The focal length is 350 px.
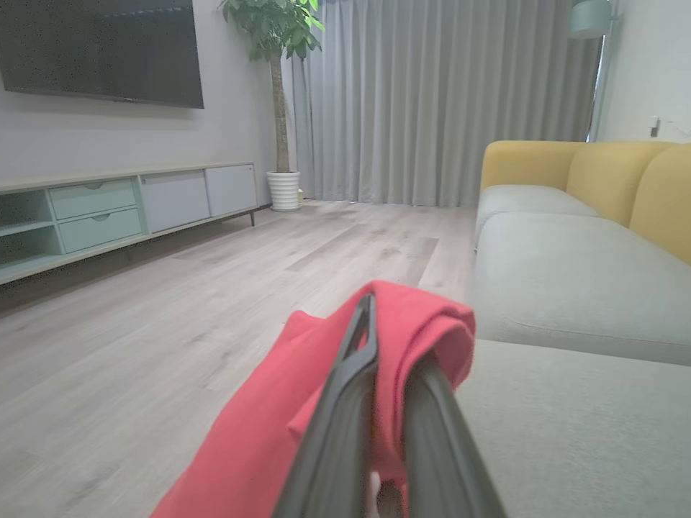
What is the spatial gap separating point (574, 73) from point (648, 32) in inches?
40.82

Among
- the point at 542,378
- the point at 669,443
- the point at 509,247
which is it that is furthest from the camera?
the point at 509,247

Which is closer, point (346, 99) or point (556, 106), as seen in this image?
point (556, 106)

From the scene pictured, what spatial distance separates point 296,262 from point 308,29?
221.3 cm

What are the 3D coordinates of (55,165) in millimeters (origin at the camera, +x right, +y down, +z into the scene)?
(-1460, -473, 1892)

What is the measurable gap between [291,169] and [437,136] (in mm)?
1569

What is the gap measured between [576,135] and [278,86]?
2842mm

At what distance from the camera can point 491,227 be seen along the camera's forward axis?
1.349 metres

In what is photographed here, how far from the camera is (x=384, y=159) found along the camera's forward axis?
3870mm

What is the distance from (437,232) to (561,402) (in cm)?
239.8

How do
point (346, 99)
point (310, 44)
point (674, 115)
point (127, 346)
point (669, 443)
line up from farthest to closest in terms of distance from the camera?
1. point (346, 99)
2. point (310, 44)
3. point (674, 115)
4. point (127, 346)
5. point (669, 443)

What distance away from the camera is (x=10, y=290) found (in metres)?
1.747

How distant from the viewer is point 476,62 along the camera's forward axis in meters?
3.291

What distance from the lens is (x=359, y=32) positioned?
359.7 cm

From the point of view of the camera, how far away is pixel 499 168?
8.818 feet

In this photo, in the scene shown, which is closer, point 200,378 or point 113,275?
point 200,378

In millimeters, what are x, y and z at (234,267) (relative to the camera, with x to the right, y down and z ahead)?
(-604, 48, 2000)

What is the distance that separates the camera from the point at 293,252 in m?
2.242

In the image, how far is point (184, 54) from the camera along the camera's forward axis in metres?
2.474

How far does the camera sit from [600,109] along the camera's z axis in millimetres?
2816

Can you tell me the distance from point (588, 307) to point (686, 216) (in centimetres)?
72.5

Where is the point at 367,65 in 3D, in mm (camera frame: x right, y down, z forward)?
(230, -1983, 3662)

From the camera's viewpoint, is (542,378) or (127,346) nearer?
(542,378)
